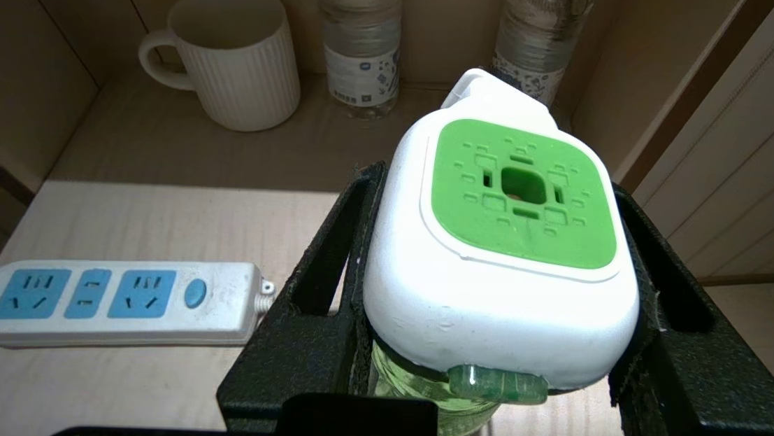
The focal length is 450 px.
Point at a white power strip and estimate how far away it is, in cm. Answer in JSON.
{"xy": [75, 303], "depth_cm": 29.3}
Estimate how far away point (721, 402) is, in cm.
6.5
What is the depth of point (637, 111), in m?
0.343
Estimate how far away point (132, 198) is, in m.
0.382
